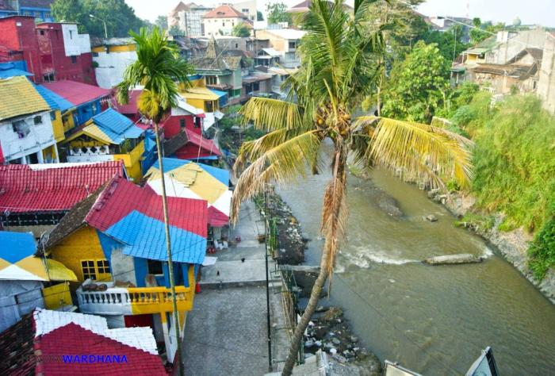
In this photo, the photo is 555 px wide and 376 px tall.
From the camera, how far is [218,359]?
13.8 m

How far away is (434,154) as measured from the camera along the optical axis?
7.98 m

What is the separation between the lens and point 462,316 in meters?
18.7

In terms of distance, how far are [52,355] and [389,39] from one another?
3859cm

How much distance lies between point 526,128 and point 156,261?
2114 cm

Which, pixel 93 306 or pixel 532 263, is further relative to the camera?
pixel 532 263

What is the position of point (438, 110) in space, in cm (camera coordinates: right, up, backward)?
(1288, 617, -3516)

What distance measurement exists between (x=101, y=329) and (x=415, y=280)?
49.7ft

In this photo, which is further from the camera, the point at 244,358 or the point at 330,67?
the point at 244,358

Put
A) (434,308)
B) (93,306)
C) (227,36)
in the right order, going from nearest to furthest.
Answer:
(93,306)
(434,308)
(227,36)

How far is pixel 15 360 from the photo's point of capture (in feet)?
30.6

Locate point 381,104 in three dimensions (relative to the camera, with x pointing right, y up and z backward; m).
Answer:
(10.30, 8.26, -43.50)

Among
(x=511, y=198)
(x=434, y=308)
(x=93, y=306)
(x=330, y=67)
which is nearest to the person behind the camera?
(x=330, y=67)

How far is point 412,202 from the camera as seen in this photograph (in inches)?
1199

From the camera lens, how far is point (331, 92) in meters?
8.48

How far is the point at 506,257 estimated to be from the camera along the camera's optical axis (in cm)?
2302

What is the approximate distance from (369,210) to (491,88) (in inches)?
650

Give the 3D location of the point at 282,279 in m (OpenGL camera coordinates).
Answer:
(0.21, -3.68, -17.70)

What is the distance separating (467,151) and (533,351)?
13.0 meters

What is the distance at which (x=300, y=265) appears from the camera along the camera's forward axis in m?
22.5

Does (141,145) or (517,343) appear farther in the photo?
(141,145)

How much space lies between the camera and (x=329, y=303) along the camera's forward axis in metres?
19.8

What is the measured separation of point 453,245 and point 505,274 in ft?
10.5
